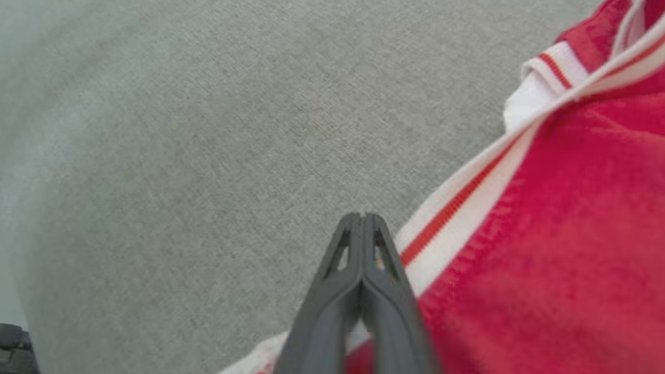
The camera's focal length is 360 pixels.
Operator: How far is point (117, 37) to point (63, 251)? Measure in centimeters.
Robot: 13.7 cm.
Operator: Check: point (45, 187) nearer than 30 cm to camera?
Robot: Yes.
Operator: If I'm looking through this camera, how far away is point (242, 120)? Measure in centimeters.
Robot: 16.0 cm.
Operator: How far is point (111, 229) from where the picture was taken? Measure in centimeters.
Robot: 14.8 cm.
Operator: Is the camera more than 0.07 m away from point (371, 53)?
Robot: Yes.
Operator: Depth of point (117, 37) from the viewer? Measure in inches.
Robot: 8.9 in.
